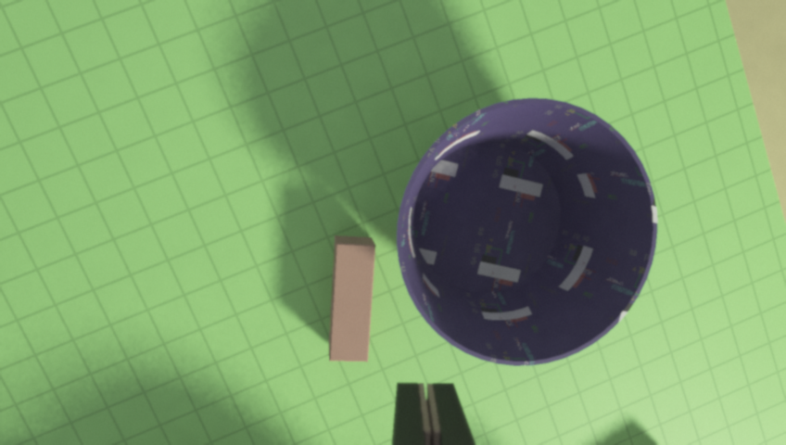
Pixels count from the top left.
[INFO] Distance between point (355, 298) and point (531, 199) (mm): 120
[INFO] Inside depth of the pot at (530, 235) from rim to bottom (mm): 69
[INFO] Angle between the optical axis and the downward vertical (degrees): 10
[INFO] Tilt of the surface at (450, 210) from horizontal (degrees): 0
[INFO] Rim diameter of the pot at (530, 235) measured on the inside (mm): 122
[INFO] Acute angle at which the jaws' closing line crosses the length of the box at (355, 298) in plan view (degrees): 87
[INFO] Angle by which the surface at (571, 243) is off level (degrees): 76
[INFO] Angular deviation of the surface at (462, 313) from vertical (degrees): 14
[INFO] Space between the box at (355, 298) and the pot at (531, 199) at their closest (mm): 16
